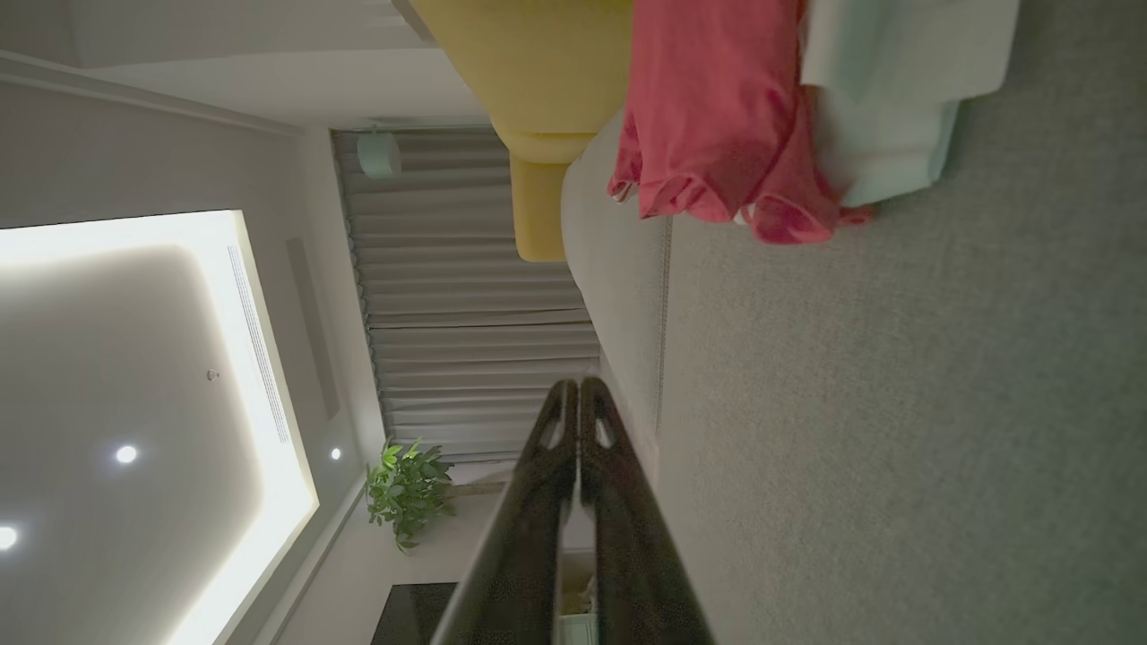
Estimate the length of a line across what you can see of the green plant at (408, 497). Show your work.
Actual size ≈ 73.0 cm
Edge pixels: (408, 449), (410, 547)
Apparent size = √((410 - 408)² + (547 - 449)²) = 98 px
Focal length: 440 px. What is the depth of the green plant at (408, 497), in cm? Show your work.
Distance = focal length × actual size / apparent size = 440 × 73.0 / 98 = 327.8 cm
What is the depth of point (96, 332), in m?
1.873
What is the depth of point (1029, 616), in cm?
10.1
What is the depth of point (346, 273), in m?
3.536
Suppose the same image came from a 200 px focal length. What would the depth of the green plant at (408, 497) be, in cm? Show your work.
Distance = focal length × actual size / apparent size = 200 × 73.0 / 98 = 149.0 cm
